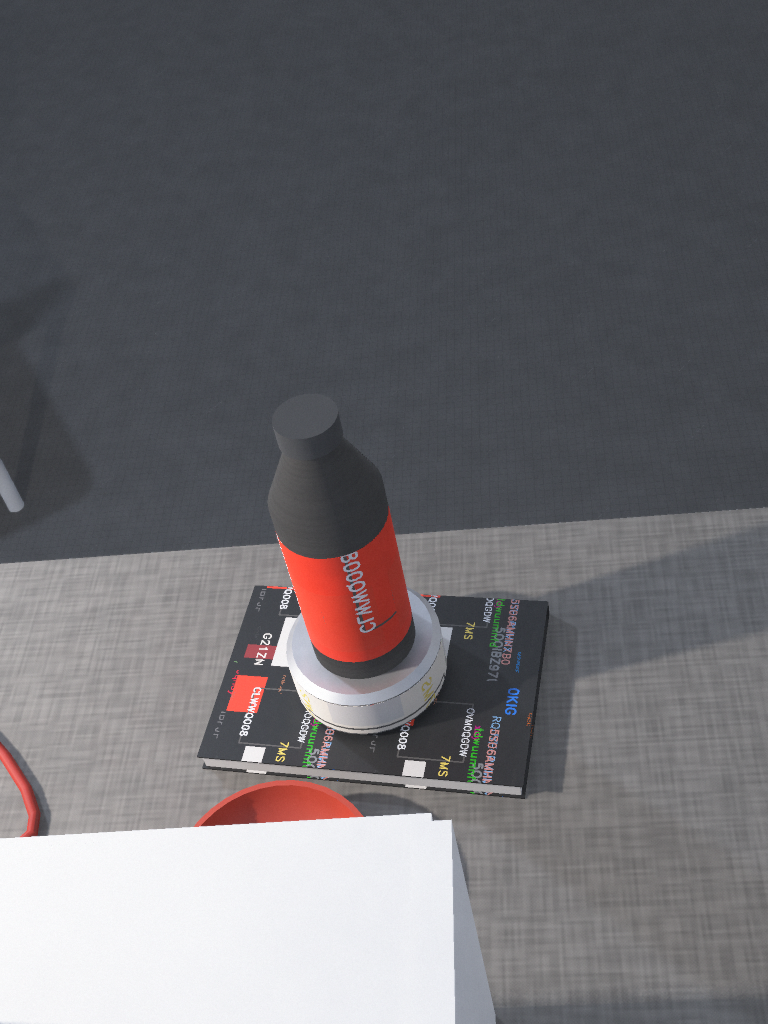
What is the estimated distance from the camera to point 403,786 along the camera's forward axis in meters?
0.653

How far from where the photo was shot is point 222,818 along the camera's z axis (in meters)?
0.632

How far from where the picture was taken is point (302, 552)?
58.0cm

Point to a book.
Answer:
(415, 754)

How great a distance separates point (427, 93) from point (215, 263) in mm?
761

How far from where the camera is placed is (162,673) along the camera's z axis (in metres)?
0.731

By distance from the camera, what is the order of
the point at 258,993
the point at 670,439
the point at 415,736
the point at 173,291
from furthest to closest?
the point at 173,291 → the point at 670,439 → the point at 415,736 → the point at 258,993

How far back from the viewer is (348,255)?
2568mm

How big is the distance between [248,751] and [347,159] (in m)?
2.358

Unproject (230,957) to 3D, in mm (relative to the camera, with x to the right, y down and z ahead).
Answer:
(-52, 150, 416)

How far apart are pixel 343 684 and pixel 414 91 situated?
2.607 meters

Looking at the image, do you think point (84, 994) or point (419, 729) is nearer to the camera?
point (84, 994)

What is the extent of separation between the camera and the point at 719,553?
2.392 feet

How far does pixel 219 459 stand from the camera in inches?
86.41

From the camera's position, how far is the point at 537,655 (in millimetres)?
683

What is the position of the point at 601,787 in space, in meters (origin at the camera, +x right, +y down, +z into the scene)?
(0.112, 0.142, 0.636)

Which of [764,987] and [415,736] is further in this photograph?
[415,736]

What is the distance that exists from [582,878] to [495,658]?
0.133 meters
